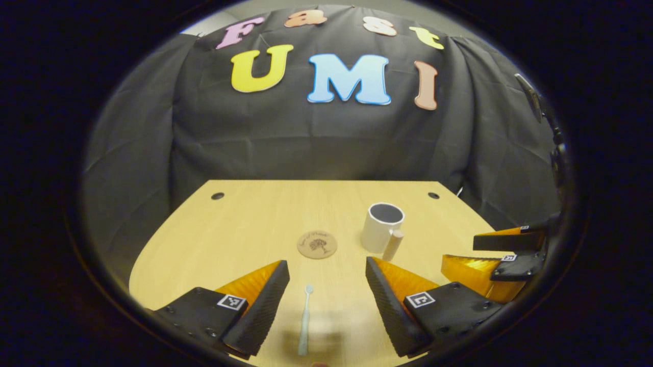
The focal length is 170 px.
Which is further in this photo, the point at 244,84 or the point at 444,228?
the point at 244,84

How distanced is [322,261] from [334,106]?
0.760 metres

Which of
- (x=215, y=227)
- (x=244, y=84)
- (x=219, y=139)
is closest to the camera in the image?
(x=215, y=227)

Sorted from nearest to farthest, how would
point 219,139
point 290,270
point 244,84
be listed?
point 290,270 → point 244,84 → point 219,139

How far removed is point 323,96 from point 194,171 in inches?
38.08

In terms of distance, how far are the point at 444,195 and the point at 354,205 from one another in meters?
0.461

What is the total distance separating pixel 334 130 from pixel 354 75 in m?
0.366

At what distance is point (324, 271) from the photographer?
11.48 inches

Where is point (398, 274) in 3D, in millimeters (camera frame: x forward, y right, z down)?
(95, 52, 70)

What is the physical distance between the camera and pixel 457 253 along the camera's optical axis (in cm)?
30.3

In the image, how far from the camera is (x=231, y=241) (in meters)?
0.335

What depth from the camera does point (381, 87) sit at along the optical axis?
651mm

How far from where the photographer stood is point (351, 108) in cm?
72.2

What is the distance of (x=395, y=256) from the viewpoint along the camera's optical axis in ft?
1.076

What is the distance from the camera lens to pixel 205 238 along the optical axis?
12.82 inches

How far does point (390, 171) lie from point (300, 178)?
0.509 meters

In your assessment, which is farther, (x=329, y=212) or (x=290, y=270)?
(x=329, y=212)

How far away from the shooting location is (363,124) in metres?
0.760

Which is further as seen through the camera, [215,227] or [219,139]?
[219,139]

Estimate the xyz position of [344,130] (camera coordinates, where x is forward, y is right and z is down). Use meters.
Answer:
(0.775, 0.088, -0.343)

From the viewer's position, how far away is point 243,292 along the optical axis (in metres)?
0.071

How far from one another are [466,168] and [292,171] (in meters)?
1.167

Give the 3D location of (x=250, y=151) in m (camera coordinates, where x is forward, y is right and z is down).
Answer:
(0.807, -0.421, -0.238)
